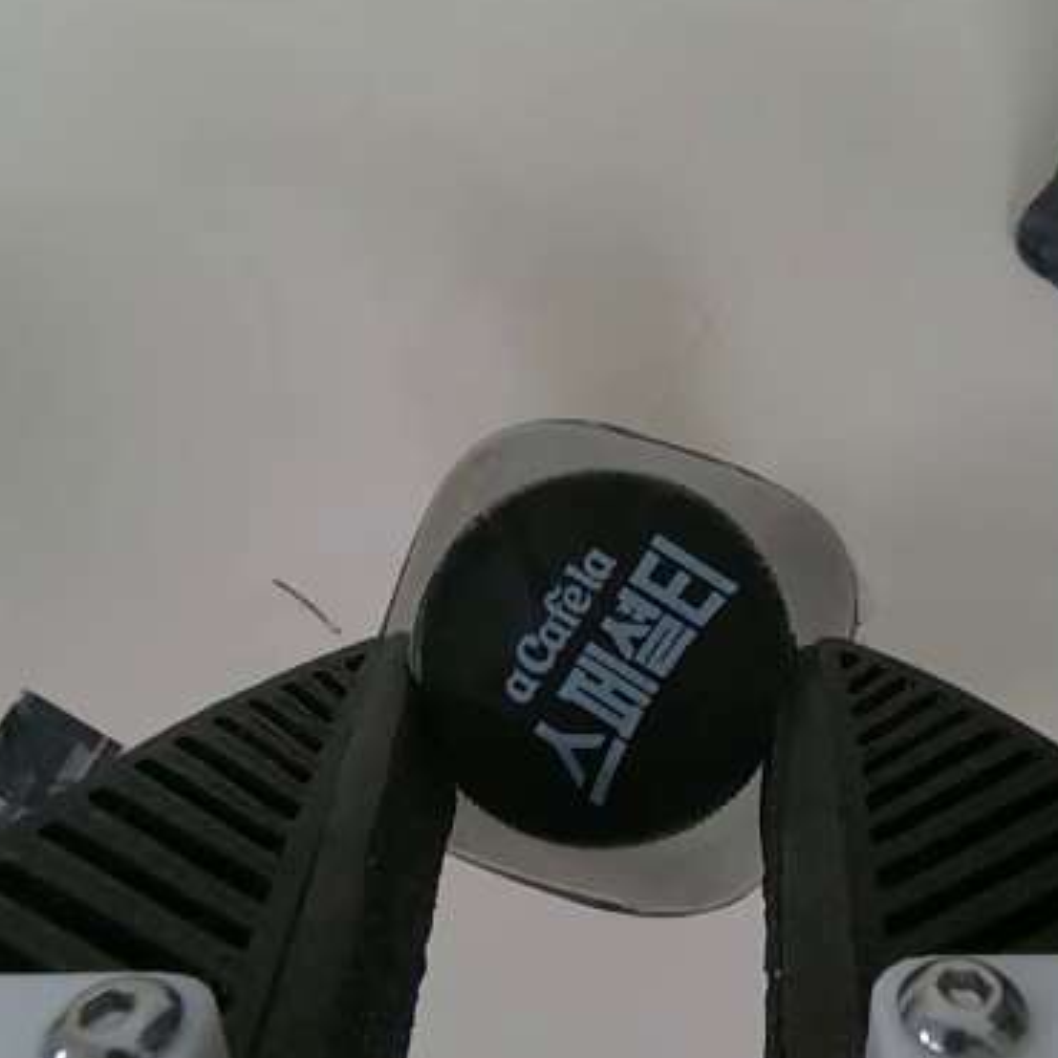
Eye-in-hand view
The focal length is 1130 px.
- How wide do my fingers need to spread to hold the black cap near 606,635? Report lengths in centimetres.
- It's about 3.7 cm across.
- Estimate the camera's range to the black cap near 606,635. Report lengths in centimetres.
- Close to 11.0 cm.
